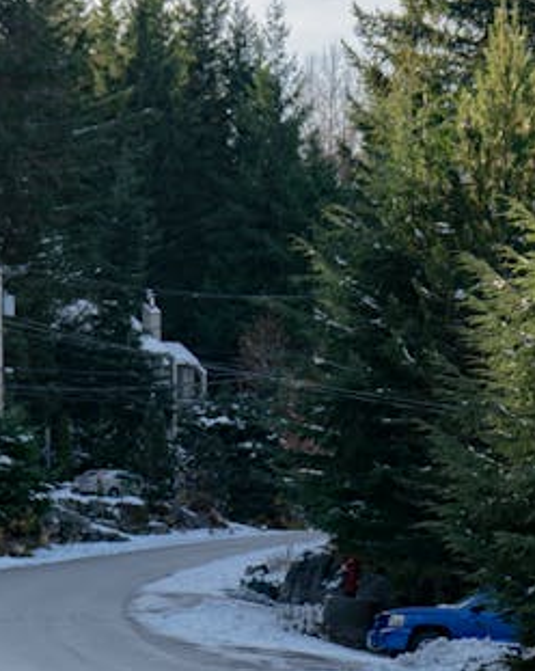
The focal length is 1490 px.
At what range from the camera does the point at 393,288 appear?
28437 millimetres

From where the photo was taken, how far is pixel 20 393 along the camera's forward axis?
58.8 m

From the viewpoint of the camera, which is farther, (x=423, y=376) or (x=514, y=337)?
(x=423, y=376)

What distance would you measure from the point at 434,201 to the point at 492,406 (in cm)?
1046

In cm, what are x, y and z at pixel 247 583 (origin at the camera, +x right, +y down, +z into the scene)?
(-48, 572, 3454)

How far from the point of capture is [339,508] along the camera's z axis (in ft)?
91.3

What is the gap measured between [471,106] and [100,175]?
4472cm

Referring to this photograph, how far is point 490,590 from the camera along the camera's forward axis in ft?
59.0

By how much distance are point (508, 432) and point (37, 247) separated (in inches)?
1777

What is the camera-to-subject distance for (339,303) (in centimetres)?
2835

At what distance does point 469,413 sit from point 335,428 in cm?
994

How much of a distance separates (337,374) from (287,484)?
9.42 ft

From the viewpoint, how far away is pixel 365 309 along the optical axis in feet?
92.5

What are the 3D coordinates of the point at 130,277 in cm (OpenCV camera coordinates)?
(-606, -257, 6588)

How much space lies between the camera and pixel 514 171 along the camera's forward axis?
2828cm

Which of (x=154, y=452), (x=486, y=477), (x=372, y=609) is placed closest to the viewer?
(x=486, y=477)

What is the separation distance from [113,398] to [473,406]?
150 feet

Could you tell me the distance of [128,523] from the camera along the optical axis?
189 feet

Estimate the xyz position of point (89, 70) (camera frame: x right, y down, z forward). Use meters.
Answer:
(-9.01, -13.44, 75.30)

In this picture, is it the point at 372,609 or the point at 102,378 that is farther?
the point at 102,378

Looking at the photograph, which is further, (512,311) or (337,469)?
(337,469)

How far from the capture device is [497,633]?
73.0 feet

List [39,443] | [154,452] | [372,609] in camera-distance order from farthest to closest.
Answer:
1. [154,452]
2. [39,443]
3. [372,609]
